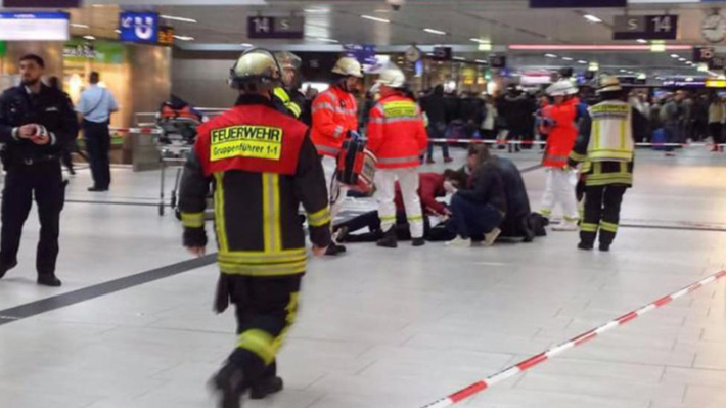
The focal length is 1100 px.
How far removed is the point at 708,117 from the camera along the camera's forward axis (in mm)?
33719

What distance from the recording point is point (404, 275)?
906 cm

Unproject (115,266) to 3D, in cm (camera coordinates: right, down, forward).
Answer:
(-210, 53, 929)

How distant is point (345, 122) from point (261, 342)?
18.5ft

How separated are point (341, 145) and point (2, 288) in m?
3.27

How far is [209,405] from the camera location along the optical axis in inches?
203

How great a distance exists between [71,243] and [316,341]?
480cm

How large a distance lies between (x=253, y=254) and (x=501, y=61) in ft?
104

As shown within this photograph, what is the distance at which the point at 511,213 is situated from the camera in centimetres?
1102

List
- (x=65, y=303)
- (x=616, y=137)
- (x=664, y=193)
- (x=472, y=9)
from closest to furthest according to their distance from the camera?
(x=65, y=303), (x=616, y=137), (x=664, y=193), (x=472, y=9)

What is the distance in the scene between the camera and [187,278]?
8.77 m

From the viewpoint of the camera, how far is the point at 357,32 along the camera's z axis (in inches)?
1136

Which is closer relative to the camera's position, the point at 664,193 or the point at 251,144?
the point at 251,144

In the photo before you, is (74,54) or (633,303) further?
(74,54)

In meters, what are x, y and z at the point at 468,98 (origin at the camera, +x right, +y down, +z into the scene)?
(2.72, -2.71, 28.19)

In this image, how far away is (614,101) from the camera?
10664 mm

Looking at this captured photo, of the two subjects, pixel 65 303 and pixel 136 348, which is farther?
pixel 65 303

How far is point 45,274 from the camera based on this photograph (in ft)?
27.0

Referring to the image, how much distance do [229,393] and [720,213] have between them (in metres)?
11.4

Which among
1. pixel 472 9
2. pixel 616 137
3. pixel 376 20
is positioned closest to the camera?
pixel 616 137

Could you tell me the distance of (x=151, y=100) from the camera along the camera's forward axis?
25.0 meters

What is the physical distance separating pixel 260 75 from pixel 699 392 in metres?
2.73

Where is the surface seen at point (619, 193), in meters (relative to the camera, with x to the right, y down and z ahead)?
(2.50, -0.10, 10.69)
